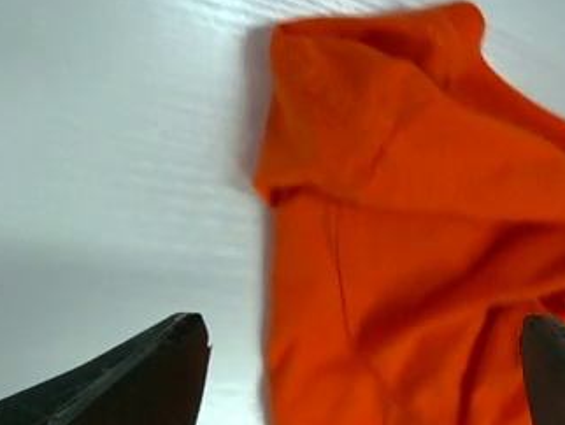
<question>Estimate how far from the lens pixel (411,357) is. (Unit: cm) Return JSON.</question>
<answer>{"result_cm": 26.8}</answer>
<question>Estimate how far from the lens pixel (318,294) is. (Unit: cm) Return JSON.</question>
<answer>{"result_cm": 25.9}</answer>
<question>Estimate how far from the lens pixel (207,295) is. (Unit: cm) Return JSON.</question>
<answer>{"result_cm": 25.7}</answer>
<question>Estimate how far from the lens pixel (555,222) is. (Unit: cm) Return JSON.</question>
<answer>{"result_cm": 26.0}</answer>
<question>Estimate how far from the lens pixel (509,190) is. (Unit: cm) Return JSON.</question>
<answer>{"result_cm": 24.7}</answer>
